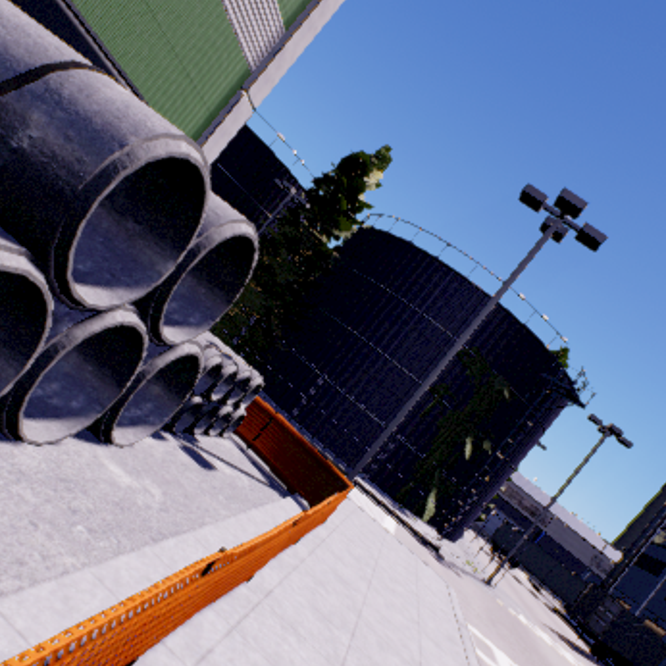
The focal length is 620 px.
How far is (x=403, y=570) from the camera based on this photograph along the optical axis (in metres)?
16.0

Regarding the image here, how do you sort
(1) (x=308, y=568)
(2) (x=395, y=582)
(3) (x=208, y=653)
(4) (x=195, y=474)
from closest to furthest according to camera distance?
(3) (x=208, y=653) → (1) (x=308, y=568) → (4) (x=195, y=474) → (2) (x=395, y=582)

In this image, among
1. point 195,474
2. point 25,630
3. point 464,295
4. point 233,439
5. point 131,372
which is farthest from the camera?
point 464,295

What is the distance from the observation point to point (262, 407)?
16500mm

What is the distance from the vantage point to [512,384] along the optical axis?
35.0 metres

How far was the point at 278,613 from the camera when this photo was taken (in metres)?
7.30

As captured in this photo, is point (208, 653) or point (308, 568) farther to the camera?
point (308, 568)

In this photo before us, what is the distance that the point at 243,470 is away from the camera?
13.7 m

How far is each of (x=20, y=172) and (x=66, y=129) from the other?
0.54m

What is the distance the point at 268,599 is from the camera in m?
7.47

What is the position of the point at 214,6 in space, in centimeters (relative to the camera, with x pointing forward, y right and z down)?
(1480, -276, -748)

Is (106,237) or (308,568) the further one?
(308,568)

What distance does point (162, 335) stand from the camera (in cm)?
796

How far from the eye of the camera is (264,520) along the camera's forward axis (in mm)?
10630

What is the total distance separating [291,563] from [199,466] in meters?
2.82

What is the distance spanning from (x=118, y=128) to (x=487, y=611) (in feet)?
74.9

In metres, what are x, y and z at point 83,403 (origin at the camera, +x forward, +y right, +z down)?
(7.91, -3.25, 0.94)

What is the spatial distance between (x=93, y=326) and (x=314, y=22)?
14.6m

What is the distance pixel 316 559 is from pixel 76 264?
6765 millimetres

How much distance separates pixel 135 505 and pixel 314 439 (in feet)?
84.6

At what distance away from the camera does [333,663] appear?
7.15 m

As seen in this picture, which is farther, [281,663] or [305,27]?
[305,27]

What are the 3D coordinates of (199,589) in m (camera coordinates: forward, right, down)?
(4.48, -1.01, 1.94)
